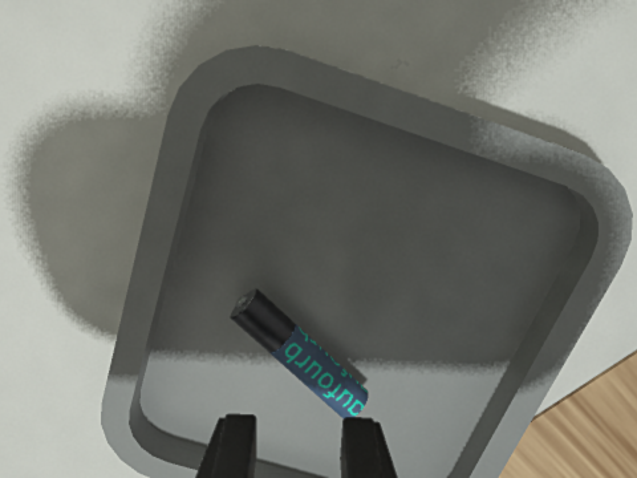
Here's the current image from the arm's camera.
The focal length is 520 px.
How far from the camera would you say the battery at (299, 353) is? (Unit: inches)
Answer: 5.4 in or so.
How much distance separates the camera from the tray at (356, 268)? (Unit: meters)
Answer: 0.139 m, roughly.
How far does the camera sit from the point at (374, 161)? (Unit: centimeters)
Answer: Roughly 12.9 cm from the viewpoint.
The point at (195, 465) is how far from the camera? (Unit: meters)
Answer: About 0.153 m.
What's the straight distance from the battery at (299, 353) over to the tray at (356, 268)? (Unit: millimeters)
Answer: I get 27 mm.
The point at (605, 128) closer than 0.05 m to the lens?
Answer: No
